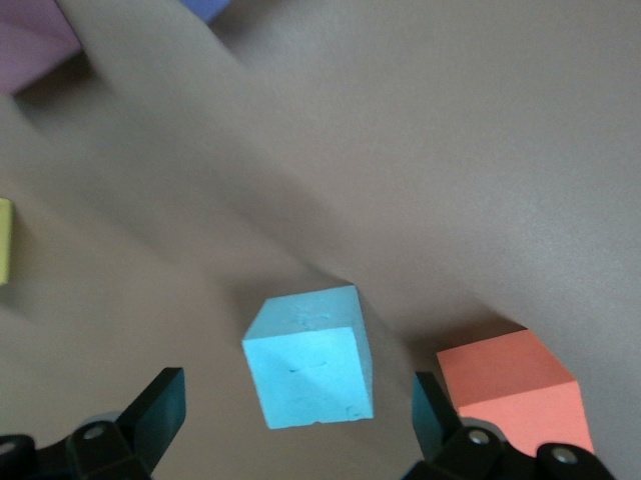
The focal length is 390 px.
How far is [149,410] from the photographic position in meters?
0.120

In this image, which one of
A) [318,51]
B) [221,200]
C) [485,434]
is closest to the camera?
[485,434]

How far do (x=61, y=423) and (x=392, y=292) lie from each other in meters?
0.288

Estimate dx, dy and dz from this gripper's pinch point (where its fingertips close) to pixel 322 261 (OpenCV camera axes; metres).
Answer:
(0.009, -0.051, 0.092)

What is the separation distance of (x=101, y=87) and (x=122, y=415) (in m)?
0.211

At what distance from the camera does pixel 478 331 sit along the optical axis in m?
0.258

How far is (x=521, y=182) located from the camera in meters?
0.231

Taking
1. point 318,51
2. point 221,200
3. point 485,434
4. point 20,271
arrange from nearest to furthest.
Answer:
point 485,434 → point 318,51 → point 221,200 → point 20,271

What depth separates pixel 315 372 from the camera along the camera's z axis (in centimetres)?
21.1

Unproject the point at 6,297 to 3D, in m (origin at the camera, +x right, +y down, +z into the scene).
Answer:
(-0.237, 0.040, 0.288)

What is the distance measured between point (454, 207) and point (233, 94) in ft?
0.497

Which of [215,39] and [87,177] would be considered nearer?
[215,39]

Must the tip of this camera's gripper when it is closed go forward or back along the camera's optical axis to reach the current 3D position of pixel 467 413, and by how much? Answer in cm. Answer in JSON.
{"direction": "forward", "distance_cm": 4.4}

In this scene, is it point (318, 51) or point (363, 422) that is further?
point (363, 422)

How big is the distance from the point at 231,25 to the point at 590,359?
310 millimetres

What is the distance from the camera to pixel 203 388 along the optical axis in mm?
291

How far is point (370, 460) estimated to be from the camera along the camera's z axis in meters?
0.293

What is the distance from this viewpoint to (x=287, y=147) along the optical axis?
240 mm

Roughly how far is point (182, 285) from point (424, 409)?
19.3cm

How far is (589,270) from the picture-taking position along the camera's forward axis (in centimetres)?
24.0

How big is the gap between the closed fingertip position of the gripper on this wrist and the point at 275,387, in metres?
0.057

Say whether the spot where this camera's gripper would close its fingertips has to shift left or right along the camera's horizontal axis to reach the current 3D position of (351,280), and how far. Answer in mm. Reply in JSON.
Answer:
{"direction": "right", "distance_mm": 29}

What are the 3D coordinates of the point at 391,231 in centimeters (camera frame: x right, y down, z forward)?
(4.3, -0.8, 24.7)

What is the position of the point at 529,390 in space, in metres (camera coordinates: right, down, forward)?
(0.108, 0.077, 0.202)

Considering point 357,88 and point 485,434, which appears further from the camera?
point 357,88

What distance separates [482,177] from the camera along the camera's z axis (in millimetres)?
233

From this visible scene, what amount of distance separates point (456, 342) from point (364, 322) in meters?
0.064
